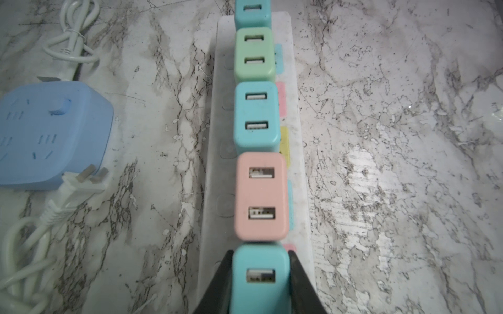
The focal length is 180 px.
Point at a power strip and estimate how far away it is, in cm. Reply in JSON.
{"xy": [299, 168], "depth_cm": 12.2}
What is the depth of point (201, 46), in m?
0.191
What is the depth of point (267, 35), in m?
0.109
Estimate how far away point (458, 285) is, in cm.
12.5
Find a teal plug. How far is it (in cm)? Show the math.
Position in the image: (258, 280)
Opposite edges: (232, 278), (289, 278)
Size in the image = 289 - 232 = 57 px
Real size ≈ 2.3 cm
Distance from the camera = focal length * real size / size in the image = 180 * 2.3 / 57 = 7.3 cm
